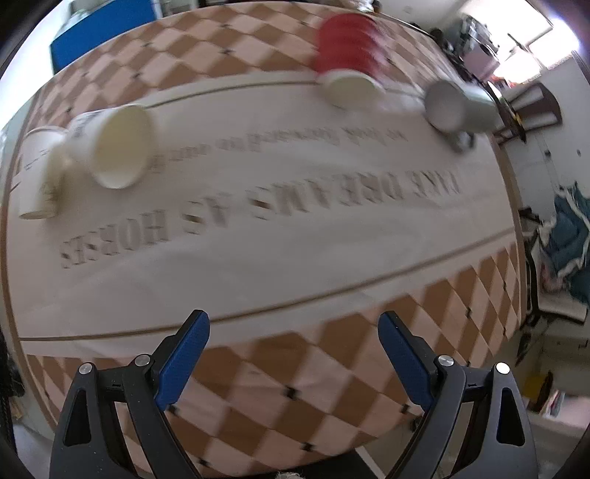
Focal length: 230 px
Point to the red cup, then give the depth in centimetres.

347,63, 15.2 centimeters

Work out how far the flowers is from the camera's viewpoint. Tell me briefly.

I can't see the flowers here.

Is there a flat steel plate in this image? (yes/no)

no

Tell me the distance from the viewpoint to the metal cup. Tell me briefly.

Seen from the camera, the metal cup lies at a depth of 17.7 centimeters.

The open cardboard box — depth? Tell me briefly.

I can't find the open cardboard box in this picture.

